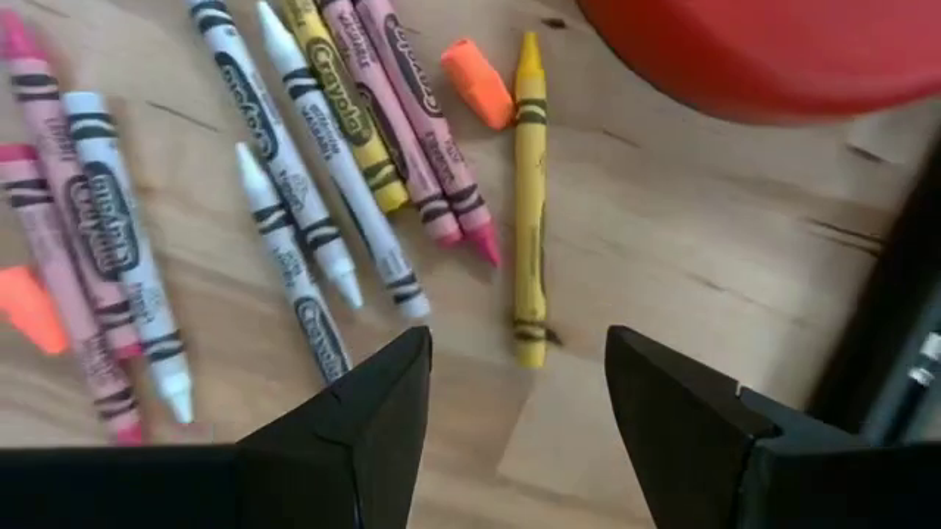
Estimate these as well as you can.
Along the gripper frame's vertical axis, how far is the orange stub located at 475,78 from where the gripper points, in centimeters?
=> up 5.7
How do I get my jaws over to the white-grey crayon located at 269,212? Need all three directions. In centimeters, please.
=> left 6.7, up 2.4, forward 2.7
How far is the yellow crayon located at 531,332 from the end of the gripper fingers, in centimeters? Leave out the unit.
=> 2.9
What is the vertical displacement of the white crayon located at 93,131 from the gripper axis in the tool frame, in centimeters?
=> up 4.5
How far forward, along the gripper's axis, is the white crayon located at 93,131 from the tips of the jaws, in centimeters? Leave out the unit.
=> 3.1
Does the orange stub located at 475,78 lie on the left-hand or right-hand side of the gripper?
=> left
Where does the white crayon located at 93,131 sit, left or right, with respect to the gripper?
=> left
